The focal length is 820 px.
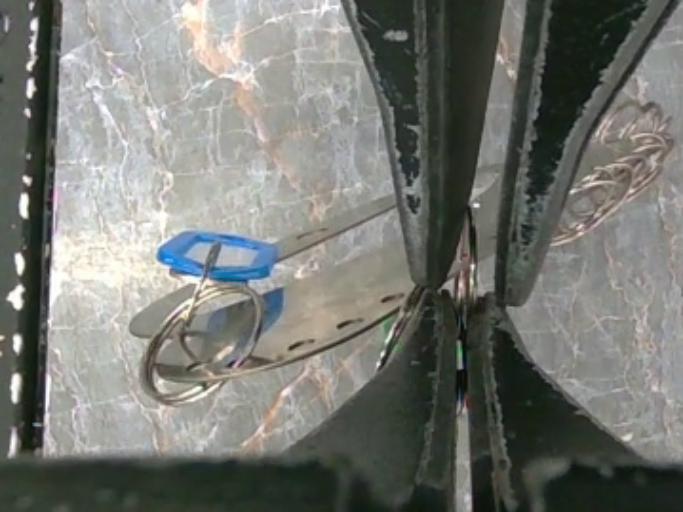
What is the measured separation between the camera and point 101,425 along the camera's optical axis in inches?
12.75

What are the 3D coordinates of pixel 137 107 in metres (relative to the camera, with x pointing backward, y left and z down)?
(-0.303, 0.070, -0.053)

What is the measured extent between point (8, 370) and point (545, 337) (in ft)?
0.651

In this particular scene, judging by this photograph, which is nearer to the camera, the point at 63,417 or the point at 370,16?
the point at 370,16

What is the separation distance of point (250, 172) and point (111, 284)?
6.4 centimetres

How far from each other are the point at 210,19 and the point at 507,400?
237mm

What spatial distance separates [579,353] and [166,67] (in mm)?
189

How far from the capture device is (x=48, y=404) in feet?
1.059

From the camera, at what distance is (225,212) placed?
1.015ft

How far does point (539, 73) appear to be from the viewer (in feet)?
0.305

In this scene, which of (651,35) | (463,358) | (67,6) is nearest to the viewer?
(651,35)

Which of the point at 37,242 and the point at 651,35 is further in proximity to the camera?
the point at 37,242

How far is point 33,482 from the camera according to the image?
0.119 ft

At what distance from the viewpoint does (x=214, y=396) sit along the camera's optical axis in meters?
0.322

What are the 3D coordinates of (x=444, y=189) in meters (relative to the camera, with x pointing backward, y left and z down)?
(-0.115, -0.015, -0.009)

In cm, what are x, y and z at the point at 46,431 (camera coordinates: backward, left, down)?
(-32.4, 10.6, 6.4)

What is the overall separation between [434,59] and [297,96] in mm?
208

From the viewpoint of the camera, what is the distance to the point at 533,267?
122 millimetres

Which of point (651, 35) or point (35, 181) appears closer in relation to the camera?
point (651, 35)

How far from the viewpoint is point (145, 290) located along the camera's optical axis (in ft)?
1.033

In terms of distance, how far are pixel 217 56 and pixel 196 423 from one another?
0.447ft

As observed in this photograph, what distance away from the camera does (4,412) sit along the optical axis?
12.69 inches

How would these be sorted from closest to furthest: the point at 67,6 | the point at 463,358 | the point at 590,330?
1. the point at 463,358
2. the point at 67,6
3. the point at 590,330
